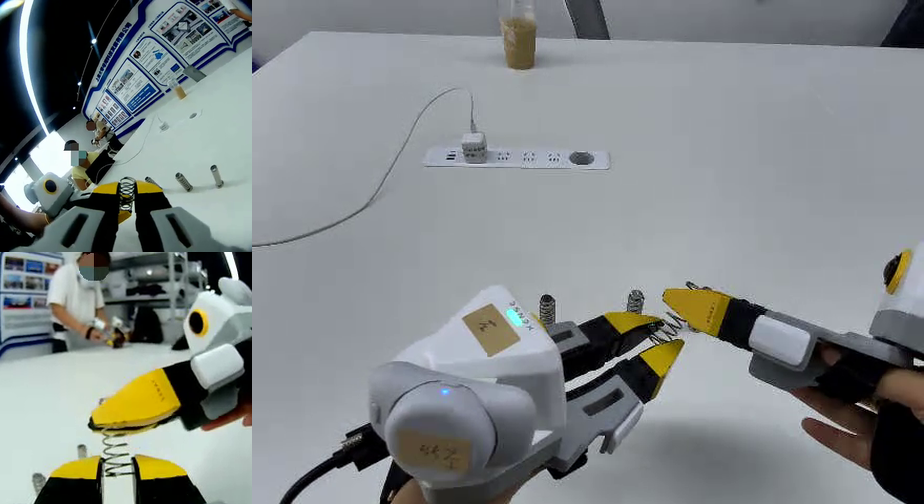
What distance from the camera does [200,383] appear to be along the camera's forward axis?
0.121 meters

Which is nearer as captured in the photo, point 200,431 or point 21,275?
point 200,431

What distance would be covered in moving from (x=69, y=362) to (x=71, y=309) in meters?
0.573

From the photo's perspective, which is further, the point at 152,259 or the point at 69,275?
the point at 152,259

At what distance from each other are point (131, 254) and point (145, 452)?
8.061 ft

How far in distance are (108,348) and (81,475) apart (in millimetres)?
1520

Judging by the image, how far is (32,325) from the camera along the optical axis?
2.297m

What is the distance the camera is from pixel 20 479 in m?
0.242

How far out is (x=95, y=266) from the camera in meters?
1.362

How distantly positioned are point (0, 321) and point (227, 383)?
2.378 metres

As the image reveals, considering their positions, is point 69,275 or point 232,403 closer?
point 232,403

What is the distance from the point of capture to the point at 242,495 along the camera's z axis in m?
0.207

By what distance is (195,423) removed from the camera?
17.1cm

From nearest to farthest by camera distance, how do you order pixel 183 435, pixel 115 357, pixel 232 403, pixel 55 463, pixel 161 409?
pixel 161 409 < pixel 232 403 < pixel 55 463 < pixel 183 435 < pixel 115 357

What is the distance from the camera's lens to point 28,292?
2152mm

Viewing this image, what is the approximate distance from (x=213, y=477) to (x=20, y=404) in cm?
47.0

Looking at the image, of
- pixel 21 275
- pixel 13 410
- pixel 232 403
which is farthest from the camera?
pixel 21 275

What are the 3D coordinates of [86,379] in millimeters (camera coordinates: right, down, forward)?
(-139, 8, 732)

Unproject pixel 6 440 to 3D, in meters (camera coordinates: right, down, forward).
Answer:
(-0.217, 0.120, 0.330)

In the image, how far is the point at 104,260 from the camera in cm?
136.9

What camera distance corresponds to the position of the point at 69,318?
1.359 metres

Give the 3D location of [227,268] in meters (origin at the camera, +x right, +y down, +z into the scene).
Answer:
(2.758, -2.838, 4.581)

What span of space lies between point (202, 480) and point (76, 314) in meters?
1.446
